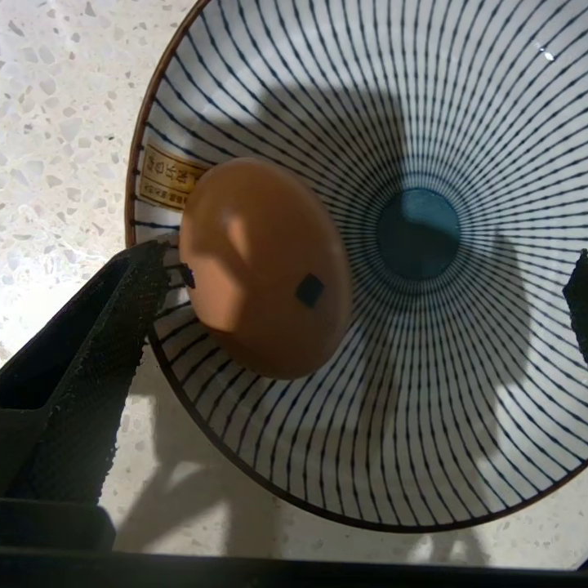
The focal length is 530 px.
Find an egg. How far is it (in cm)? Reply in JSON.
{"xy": [266, 265], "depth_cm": 11.7}
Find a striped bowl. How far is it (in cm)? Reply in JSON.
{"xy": [527, 391], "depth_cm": 18.0}
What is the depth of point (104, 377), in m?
0.093
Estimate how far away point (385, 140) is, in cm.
16.5
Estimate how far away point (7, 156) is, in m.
0.142
